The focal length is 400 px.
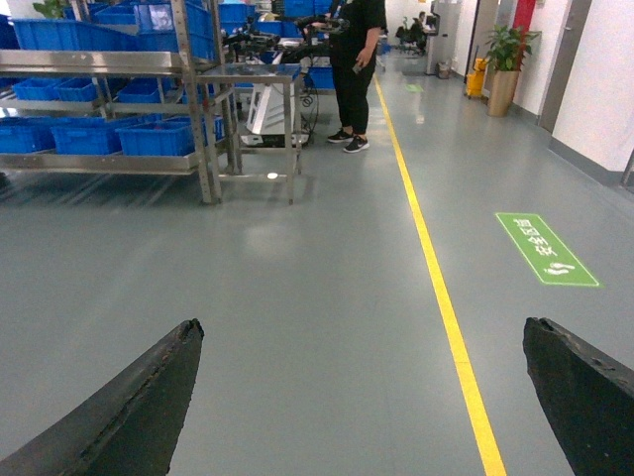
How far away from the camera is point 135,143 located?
2.225m

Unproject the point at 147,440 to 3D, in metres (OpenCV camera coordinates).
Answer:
(-0.033, 0.037, 0.076)

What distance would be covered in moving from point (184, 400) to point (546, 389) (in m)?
0.083

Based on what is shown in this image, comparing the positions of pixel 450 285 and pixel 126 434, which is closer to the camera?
pixel 126 434

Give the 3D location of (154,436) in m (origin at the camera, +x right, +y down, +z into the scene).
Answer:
(-0.033, 0.037, 0.078)

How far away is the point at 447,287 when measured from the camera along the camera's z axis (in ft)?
5.861

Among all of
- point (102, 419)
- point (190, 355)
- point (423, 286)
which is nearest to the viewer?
point (102, 419)

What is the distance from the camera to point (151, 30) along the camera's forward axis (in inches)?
92.94

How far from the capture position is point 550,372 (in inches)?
3.49

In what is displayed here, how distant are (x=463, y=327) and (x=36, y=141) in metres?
2.541

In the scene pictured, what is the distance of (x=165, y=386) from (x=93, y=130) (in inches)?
101.92

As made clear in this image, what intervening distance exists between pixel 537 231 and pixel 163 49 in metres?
2.440

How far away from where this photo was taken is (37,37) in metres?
2.015

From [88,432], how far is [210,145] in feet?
8.092

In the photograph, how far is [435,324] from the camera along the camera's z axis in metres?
1.564

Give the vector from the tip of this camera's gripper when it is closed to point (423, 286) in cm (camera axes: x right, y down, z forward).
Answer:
(44.0, 15.0, 168.3)

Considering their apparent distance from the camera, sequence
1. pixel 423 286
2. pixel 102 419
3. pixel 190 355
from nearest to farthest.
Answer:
pixel 102 419 < pixel 190 355 < pixel 423 286

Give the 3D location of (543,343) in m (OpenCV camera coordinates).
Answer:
(0.051, 0.022, 0.091)

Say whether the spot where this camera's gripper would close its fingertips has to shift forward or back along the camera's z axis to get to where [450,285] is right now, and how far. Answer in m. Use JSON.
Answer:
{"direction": "forward", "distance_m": 1.693}

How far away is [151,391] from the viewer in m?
0.075

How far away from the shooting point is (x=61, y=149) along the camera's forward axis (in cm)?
227.7

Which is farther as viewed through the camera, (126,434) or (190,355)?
(190,355)

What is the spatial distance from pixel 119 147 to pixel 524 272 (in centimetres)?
234.2

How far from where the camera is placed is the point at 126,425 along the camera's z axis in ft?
0.225

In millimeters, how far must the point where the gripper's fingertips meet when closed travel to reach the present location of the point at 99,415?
58

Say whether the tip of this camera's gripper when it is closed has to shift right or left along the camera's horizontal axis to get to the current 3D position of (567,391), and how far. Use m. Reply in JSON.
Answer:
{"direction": "right", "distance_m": 0.043}

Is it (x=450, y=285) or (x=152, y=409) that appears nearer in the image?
(x=152, y=409)
